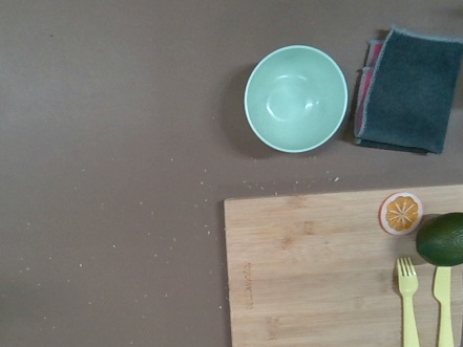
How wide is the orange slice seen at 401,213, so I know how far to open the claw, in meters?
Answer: 0.057
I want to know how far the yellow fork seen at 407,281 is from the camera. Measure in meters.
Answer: 0.543
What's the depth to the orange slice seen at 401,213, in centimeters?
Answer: 53.2
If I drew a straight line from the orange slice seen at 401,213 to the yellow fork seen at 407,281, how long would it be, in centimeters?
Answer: 9.3
